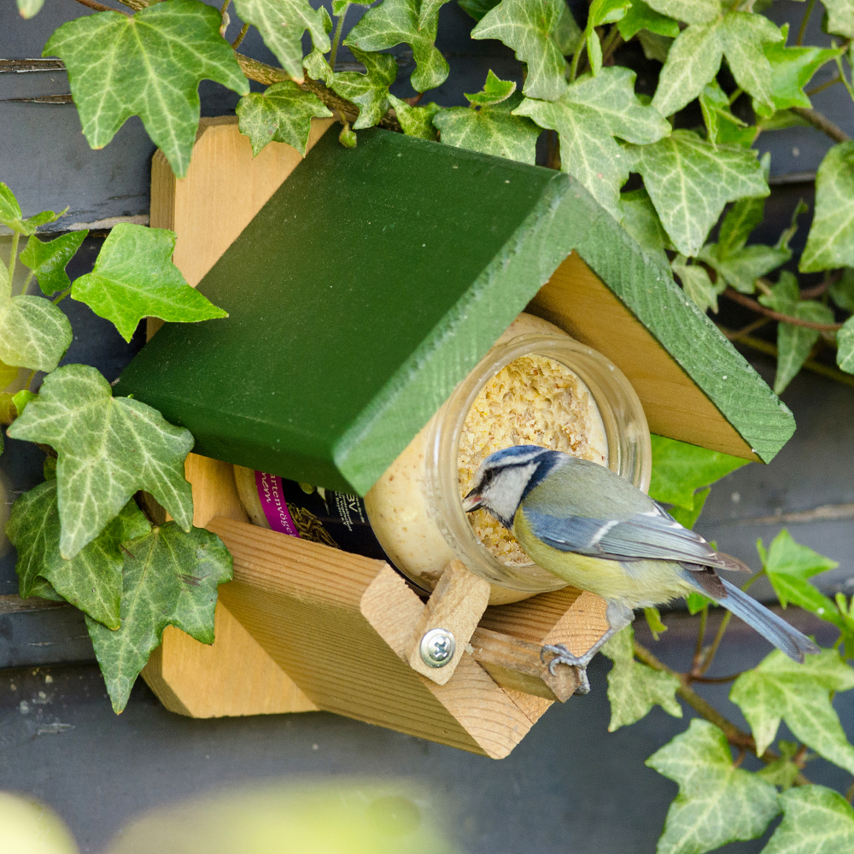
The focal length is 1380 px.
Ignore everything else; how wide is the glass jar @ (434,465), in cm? About 6.4cm, judging by the image.
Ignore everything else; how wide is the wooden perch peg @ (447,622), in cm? About 1.5cm, judging by the image.
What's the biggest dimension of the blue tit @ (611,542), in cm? It's 11.8cm long.
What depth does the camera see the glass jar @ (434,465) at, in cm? That's 39.8cm.
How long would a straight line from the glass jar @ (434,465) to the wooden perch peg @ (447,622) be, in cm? My estimate is 4.5cm.
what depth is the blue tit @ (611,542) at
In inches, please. About 16.5in from the camera.
